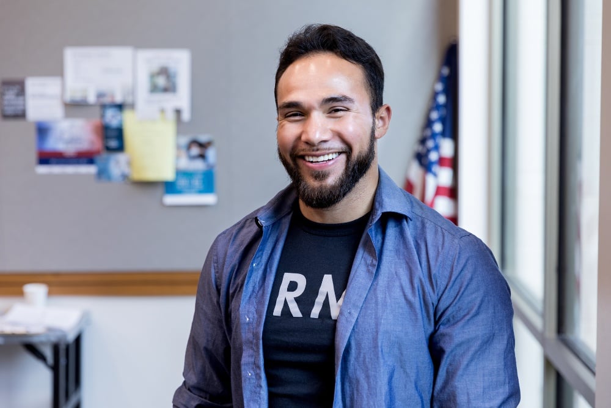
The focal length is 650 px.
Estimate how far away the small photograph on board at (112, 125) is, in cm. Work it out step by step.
Endpoints: (111, 103), (112, 152)
Real size ≈ 20.0 cm
Apparent size = √((112 - 111)² + (152 - 103)²) = 49 px
Distance from the camera = focal length · real size / apparent size = 650 · 20.0 / 49 = 265.3 cm
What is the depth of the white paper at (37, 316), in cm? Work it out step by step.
Endpoints: (0, 318), (82, 318)
Real size ≈ 31.7 cm
Apparent size = 82 - 0 = 82 px
Distance from the camera = focal length · real size / apparent size = 650 · 31.7 / 82 = 251.3 cm
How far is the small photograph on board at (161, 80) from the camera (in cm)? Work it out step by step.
Endpoints: (162, 66), (162, 93)
Real size ≈ 11.0 cm
Apparent size = 93 - 66 = 27 px
Distance from the camera = focal length · real size / apparent size = 650 · 11.0 / 27 = 264.8 cm
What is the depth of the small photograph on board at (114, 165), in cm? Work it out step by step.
Endpoints: (96, 166), (130, 166)
Real size ≈ 14.1 cm
Apparent size = 130 - 96 = 34 px
Distance from the camera = focal length · real size / apparent size = 650 · 14.1 / 34 = 269.6 cm
